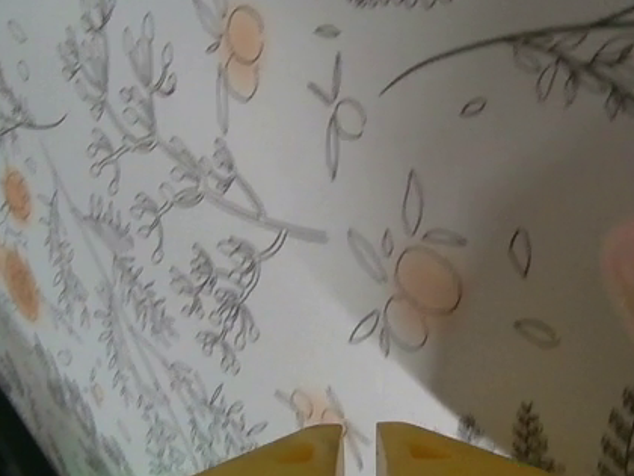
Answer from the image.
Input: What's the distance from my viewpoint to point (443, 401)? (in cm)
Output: 10.2 centimetres
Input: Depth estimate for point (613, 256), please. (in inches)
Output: 3.0 inches
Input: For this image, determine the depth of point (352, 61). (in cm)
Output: 9.7 centimetres
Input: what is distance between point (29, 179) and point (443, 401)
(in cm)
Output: 16.0 centimetres
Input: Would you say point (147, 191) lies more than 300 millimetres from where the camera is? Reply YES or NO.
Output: NO
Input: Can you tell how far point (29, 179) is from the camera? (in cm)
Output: 20.0 centimetres
